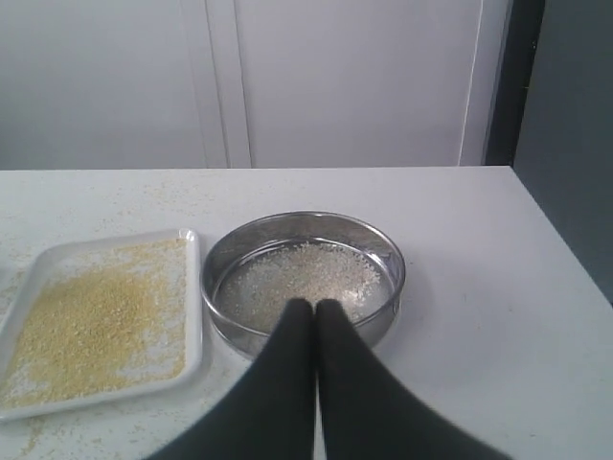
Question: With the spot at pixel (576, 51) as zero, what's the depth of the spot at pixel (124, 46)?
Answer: 28.6cm

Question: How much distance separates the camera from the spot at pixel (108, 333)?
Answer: 45.8cm

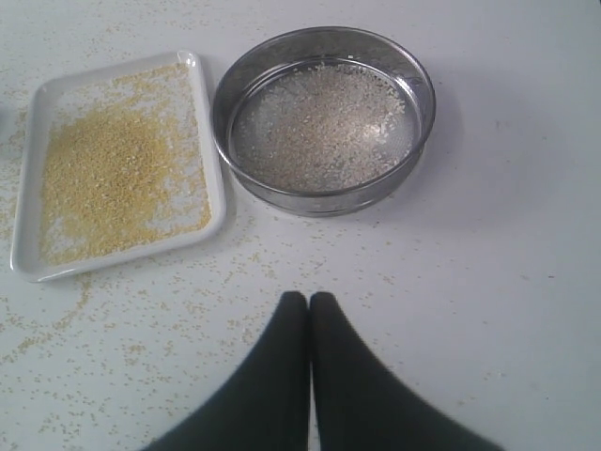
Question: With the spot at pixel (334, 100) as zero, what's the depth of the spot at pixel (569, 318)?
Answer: -12.5cm

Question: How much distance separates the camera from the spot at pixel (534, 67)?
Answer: 46.9cm

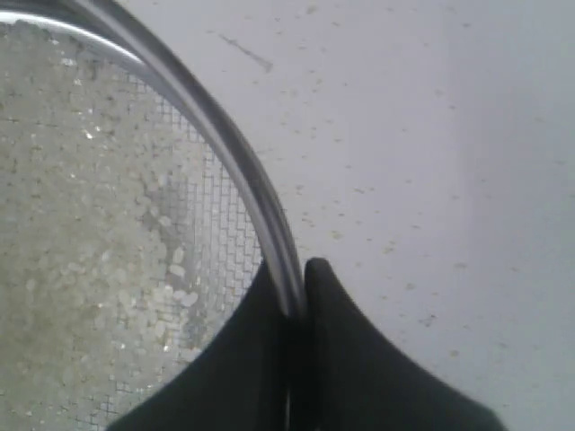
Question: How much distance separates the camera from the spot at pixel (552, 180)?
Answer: 22.6cm

